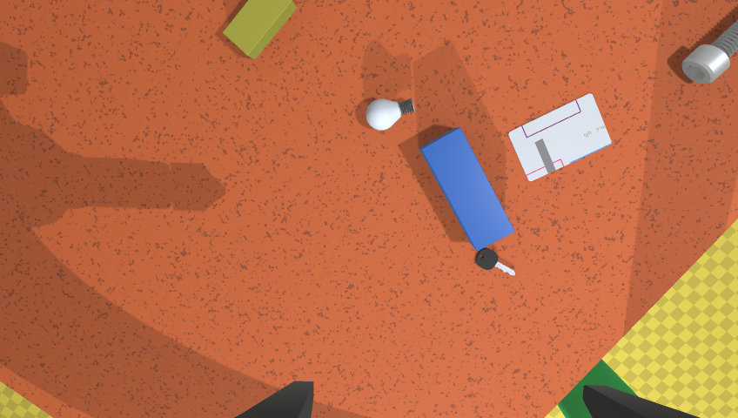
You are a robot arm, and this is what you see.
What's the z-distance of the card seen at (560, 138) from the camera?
41.7 centimeters

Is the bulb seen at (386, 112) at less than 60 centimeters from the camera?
yes

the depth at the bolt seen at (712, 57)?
37.3 centimeters

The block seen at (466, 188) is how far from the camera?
39.4 centimeters

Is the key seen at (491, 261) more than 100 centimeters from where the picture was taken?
no

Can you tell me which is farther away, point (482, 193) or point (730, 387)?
point (730, 387)

